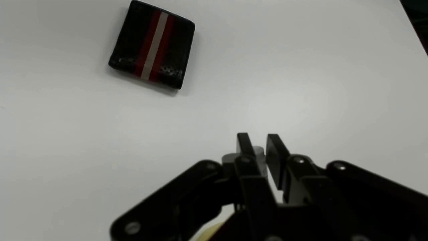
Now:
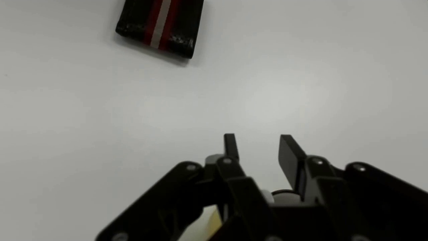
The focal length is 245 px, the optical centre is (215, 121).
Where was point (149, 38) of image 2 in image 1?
[140, 71]
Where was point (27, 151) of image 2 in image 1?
[19, 182]
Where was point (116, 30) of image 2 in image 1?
[109, 64]
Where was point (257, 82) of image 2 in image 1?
[244, 109]
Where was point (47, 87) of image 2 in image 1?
[41, 120]
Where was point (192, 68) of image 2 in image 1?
[181, 97]
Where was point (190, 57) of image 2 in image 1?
[179, 87]
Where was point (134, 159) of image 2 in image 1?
[123, 188]
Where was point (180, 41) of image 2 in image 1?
[170, 73]
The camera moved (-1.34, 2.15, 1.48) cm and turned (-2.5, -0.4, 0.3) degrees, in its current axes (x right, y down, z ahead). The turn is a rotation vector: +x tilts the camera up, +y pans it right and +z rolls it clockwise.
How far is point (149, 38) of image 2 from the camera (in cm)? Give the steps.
Match in image 1: (140, 71)
Lens distortion: small
Corrected for the turn = (140, 71) rotated by (2.5, 0.4, -0.3) degrees = (141, 60)
Shift in y = 60 − 38 = 22 px
Pixels from centre = 60 − 121 = -61 px
Depth = (focal length × move down − pixels from centre × move ahead) / shift = (245 × 2.15 − (-61) × 1.48) / 22 = (526.75 − (-90.28)) / 22 = 617.03 / 22 = 28.0 cm
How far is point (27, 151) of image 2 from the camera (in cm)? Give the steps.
Match in image 1: (19, 182)
Lens distortion: small
Corrected for the turn = (19, 182) rotated by (2.5, 0.4, -0.3) degrees = (24, 171)
Shift in y = 171 − 151 = 20 px
Pixels from centre = 171 − 121 = 50 px
Depth = (focal length × move down − pixels from centre × move ahead) / shift = (245 × 2.15 − 50 × 1.48) / 20 = (526.75 − 74) / 20 = 452.75 / 20 = 22.6 cm
